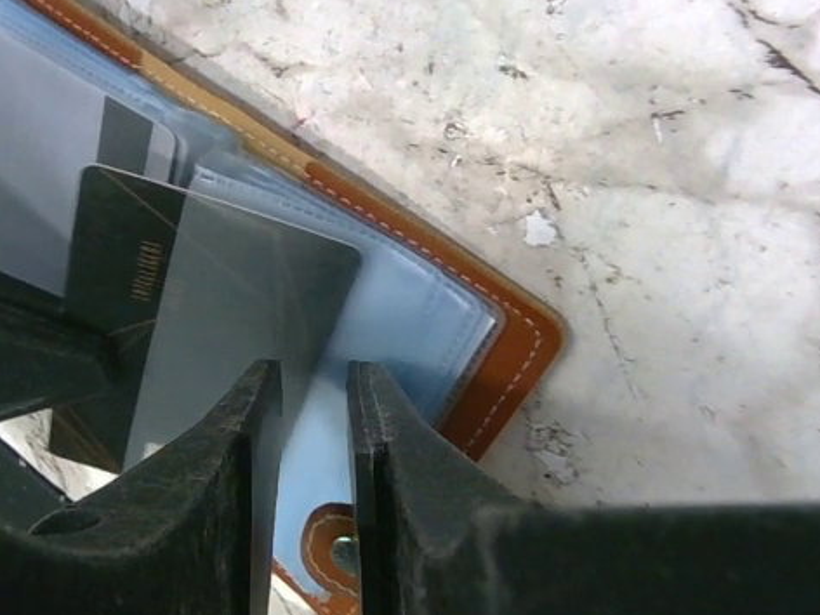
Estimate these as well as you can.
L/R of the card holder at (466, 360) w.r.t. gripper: right
